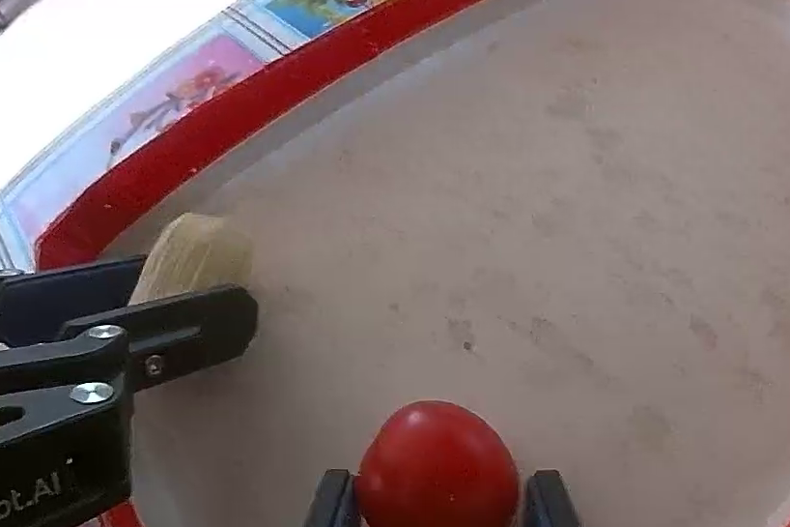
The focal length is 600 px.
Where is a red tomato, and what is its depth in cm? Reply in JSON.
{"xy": [437, 483], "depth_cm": 10.7}
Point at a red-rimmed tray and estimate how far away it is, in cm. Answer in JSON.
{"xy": [624, 160], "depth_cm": 16.9}
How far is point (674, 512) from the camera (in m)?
0.12
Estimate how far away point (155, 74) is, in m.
0.23
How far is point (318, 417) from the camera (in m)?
0.14
